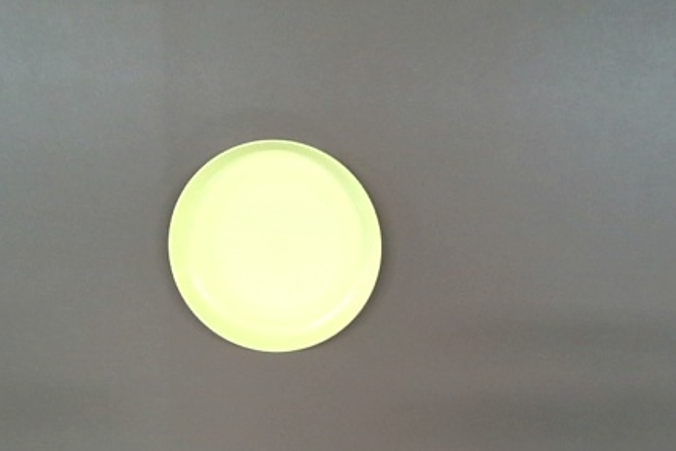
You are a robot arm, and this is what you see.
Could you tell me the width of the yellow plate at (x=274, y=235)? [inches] Something like 7.3 inches.
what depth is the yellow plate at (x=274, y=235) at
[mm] Approximately 543 millimeters.
